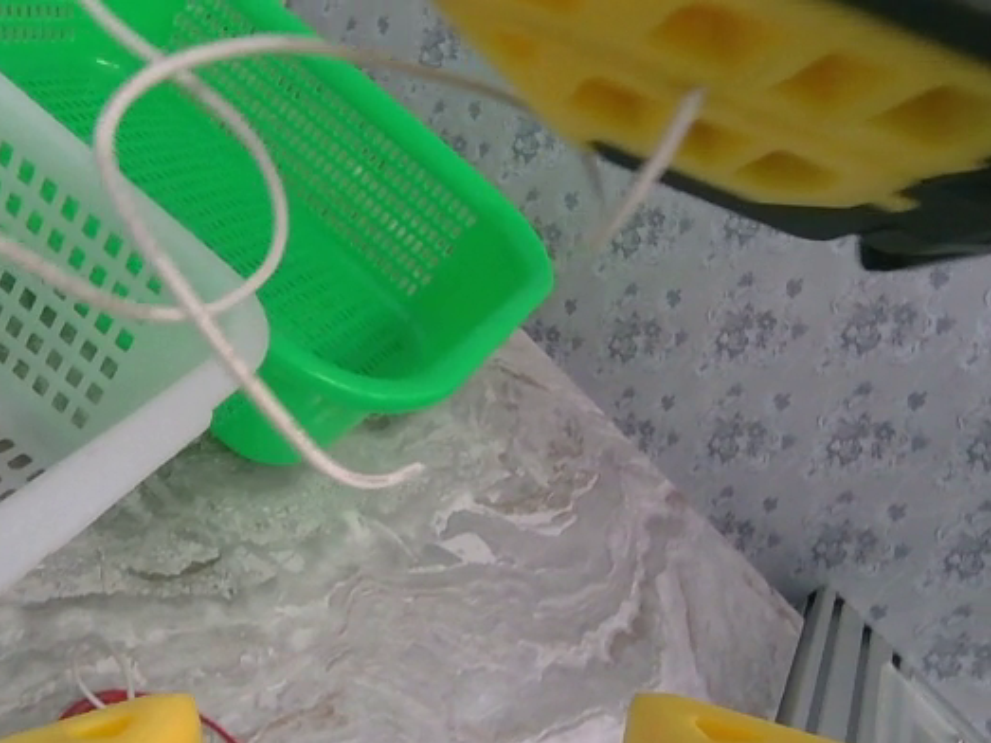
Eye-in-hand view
Someone facing the camera is told to glance toward the white basket at (65,402). With 12 o'clock straight ahead, should they glance nearer 3 o'clock or 9 o'clock?
Answer:
3 o'clock
If I push the white basket at (65,402) from its left side, will it move toward the centre or away from the centre of the photo?
Answer:
Toward the centre
